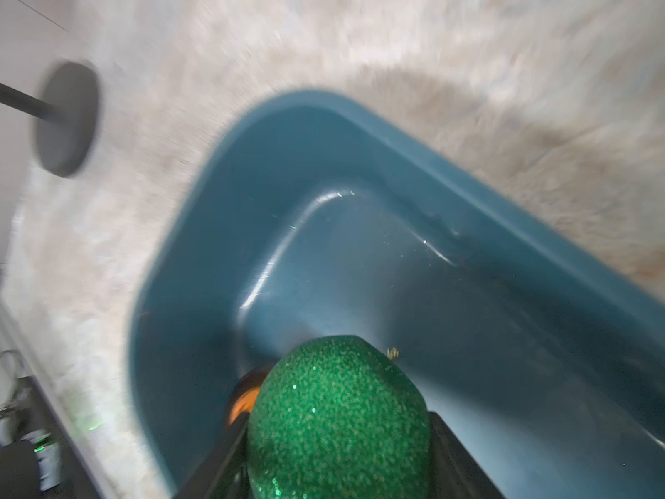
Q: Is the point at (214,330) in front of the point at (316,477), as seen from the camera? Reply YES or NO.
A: NO
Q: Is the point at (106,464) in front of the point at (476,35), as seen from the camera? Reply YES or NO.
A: NO
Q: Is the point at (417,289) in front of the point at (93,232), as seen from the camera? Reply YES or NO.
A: YES
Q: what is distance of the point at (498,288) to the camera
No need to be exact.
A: ~13 centimeters
